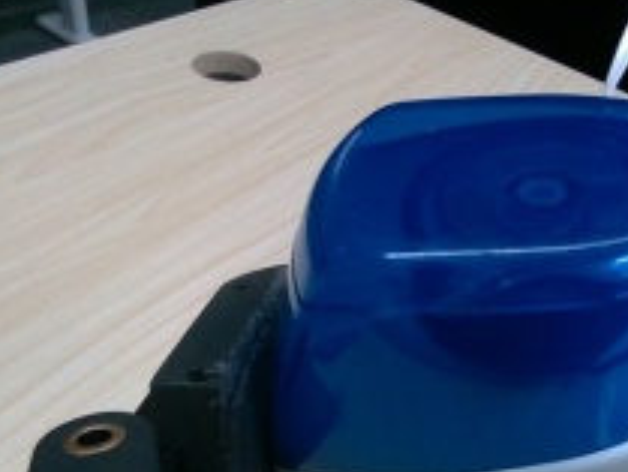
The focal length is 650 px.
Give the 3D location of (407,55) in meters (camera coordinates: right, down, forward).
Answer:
(0.079, -0.151, 0.550)

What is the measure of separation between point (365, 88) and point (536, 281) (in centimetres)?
45.1

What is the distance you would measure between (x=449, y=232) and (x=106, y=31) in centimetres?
206.4

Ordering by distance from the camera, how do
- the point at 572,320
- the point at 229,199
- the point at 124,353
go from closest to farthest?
the point at 572,320
the point at 124,353
the point at 229,199

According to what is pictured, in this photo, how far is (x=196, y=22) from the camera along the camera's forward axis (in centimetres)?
54.9

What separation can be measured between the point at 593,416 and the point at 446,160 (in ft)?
0.109

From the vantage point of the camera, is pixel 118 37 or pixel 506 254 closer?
pixel 506 254

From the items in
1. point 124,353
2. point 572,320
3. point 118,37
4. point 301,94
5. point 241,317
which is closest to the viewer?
point 572,320

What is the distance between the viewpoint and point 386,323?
2.58 inches

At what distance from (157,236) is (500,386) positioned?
0.993ft

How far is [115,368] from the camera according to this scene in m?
0.286

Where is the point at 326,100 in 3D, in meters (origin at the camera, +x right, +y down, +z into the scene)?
(0.010, -0.096, 0.477)

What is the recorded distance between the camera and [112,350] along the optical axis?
0.293 metres

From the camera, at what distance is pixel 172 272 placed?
1.090ft

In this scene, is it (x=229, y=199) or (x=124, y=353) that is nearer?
(x=124, y=353)

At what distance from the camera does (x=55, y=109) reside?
1.416ft

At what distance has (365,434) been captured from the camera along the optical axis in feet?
0.234

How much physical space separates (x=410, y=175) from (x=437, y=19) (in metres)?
0.590

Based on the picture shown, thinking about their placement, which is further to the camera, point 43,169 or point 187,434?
point 43,169

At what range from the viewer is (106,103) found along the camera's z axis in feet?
1.450

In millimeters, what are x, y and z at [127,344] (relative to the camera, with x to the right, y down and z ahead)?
(-79, 47, 296)

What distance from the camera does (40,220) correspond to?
0.352 meters

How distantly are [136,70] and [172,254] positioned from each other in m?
0.192
